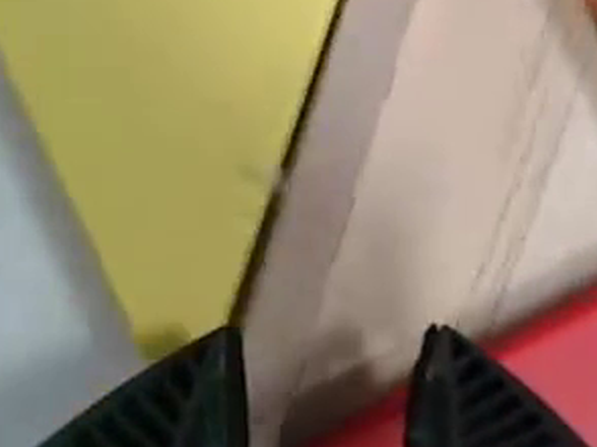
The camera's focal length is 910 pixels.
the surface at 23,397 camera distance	13.8 cm
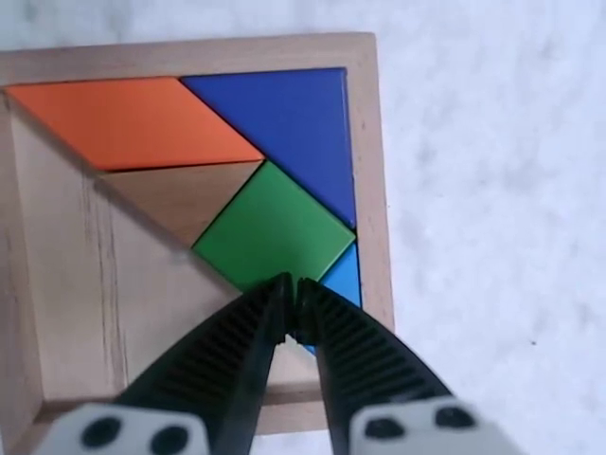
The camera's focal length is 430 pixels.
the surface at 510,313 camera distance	14.8 cm
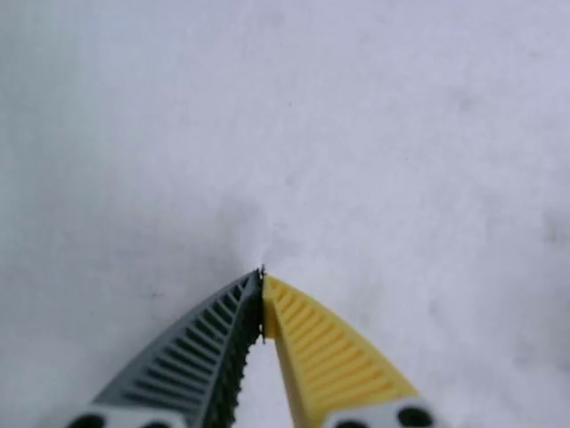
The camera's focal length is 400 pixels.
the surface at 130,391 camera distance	8.1 cm
